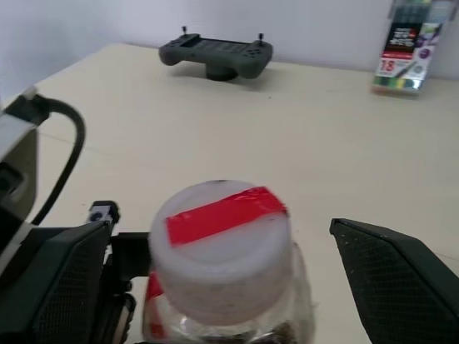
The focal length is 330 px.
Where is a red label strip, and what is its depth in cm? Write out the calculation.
Location: (201, 222)
Edge pixels: (168, 232), (277, 198)
Apparent size = sqrt((277 - 168)^2 + (232 - 198)^2) = 114 px
Real size: about 3.6 cm
Depth = focal length * real size / apparent size = 330 * 3.6 / 114 = 10.4 cm
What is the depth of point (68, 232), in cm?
8.6
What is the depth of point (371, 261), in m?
0.082
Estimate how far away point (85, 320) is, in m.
0.079
